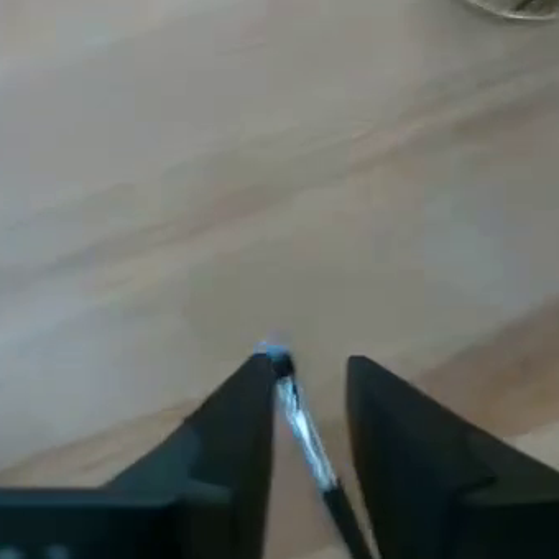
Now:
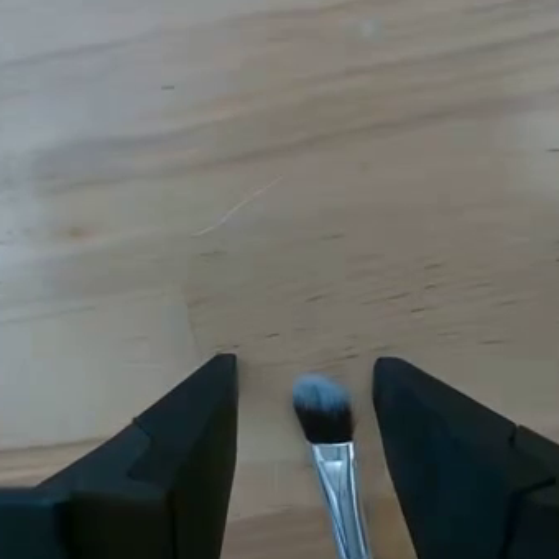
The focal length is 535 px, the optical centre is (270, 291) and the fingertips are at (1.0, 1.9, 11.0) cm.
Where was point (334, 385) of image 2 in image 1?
[282, 346]
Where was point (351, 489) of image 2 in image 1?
[307, 416]
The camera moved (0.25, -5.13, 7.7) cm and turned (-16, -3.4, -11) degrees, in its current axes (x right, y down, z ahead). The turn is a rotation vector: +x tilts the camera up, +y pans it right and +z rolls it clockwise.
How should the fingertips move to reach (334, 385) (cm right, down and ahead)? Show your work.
In image 1: (282, 346)
Lens distortion: small
Without the rotation = (282, 346) rotated by (16, 3.4, 11) degrees = (318, 201)
Disparity in y = 201 − 385 = -184 px
Pixels from centre = 201 − 291 = -90 px
Depth = (focal length × move down − pixels from centre × move ahead) ÷ disparity = (535 × (-5.13) − (-90) × 7.7) ÷ (-184) = (-2744.55 − (-693)) ÷ (-184) = -2051.55 ÷ (-184) = 11.1 cm
Right of the camera = (x − centre x) × depth ÷ focal length = (334 − 270) × 11.1 ÷ 535 = 1.3 cm
Down from the camera = (y − centre y) × depth ÷ focal length = (385 − 291) × 11.1 ÷ 535 = 2.0 cm
Offset = (right, down, depth) − fingertips = (1.3, 2.0, 11.1) − (1.0, 1.9, 11.0) = (0.3, 0.1, 0.1) cm
Between the fingers? yes
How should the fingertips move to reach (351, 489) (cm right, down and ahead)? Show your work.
In image 1: (307, 416)
Lens distortion: small
Without the rotation = (307, 416) rotated by (16, 3.4, 11) degrees = (328, 273)
Disparity in y = 273 − 489 = -216 px
Pixels from centre = 273 − 291 = -18 px
Depth = (focal length × move down − pixels from centre × move ahead) ÷ disparity = (535 × (-5.13) − (-18) × 7.7) ÷ (-216) = (-2744.55 − (-138.6)) ÷ (-216) = -2605.95 ÷ (-216) = 12.1 cm
Right of the camera = (x − centre x) × depth ÷ focal length = (351 − 270) × 12.1 ÷ 535 = 1.8 cm
Down from the camera = (y − centre y) × depth ÷ focal length = (489 − 291) × 12.1 ÷ 535 = 4.5 cm
Offset = (right, down, depth) − fingertips = (1.8, 4.5, 12.1) − (1.0, 1.9, 11.0) = (0.8, 2.6, 1.1) cm
Between the fingers? no
